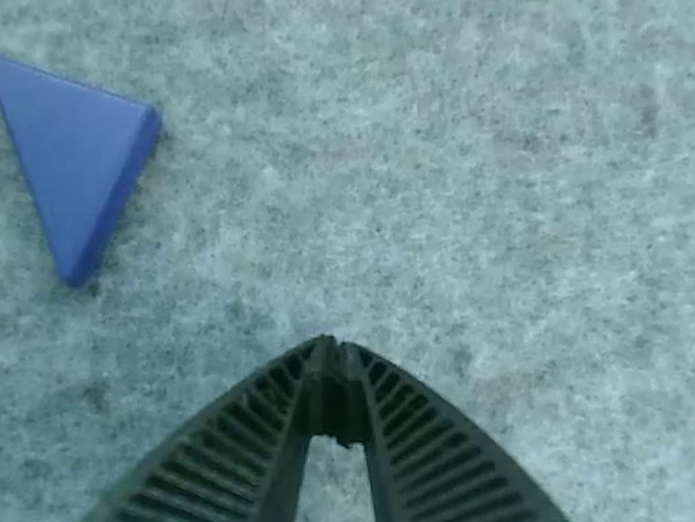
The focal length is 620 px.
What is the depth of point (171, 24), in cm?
16.6
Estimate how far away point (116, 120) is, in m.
0.150
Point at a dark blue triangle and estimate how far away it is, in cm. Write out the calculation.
Pixel: (72, 155)
Opposite edges: (23, 173), (160, 125)
Apparent size = √((160 - 23)² + (173 - 125)²) = 145 px
Real size ≈ 3.3 cm
Distance from the camera = focal length × real size / apparent size = 620 × 3.3 / 145 = 14.1 cm
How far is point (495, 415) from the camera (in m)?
0.140
